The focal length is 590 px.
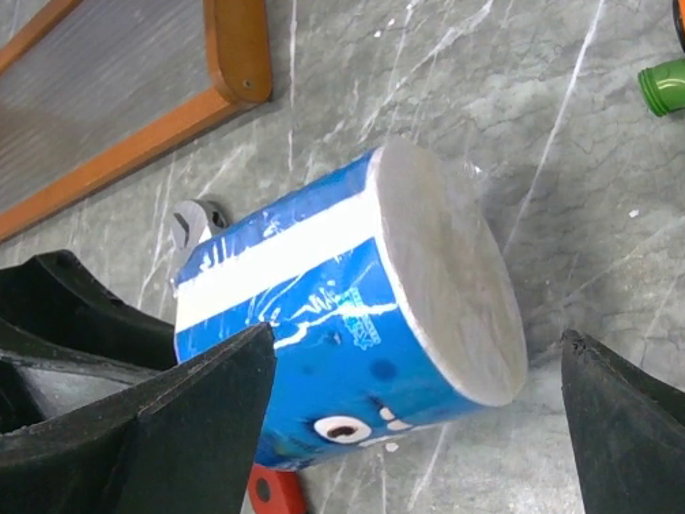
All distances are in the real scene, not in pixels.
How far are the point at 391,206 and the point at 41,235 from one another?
20.32 inches

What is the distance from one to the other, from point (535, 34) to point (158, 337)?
0.723 ft

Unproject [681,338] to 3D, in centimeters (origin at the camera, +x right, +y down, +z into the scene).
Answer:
(13.4, 3.3, 21.6)

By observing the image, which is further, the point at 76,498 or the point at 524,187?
the point at 524,187

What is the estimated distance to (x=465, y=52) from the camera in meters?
0.295

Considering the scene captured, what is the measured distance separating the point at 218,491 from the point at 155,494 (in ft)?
0.086

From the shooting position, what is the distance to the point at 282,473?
1.161 feet

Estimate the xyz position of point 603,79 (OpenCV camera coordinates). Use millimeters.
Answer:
(114, -78, 244)

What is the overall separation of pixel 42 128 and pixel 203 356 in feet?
1.753

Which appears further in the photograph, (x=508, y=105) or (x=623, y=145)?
(x=508, y=105)

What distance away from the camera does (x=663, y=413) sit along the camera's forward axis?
82 mm

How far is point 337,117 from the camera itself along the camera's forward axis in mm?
354

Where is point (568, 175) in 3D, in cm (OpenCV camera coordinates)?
(10.1, -3.7, 25.3)

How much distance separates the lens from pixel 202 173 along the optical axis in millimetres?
443

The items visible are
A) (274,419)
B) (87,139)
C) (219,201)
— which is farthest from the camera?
(87,139)

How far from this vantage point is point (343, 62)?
1.158 ft

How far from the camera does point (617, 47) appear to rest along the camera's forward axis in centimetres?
24.1

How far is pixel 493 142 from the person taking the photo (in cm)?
28.0

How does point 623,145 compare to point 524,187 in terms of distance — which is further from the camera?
point 524,187

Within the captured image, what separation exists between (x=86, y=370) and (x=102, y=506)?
0.160 metres

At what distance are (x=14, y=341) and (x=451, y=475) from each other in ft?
0.645

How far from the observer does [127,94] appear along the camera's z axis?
0.494 metres

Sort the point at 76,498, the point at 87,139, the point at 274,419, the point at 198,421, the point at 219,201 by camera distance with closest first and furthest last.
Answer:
the point at 76,498
the point at 198,421
the point at 274,419
the point at 219,201
the point at 87,139
